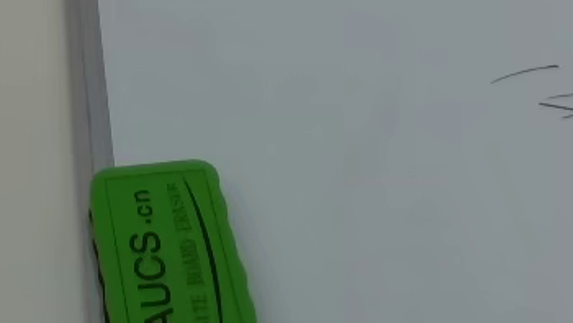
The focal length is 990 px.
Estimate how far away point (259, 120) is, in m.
0.484
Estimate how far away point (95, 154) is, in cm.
46.8
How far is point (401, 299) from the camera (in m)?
0.421
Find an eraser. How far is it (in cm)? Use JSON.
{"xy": [174, 277], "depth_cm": 39.7}
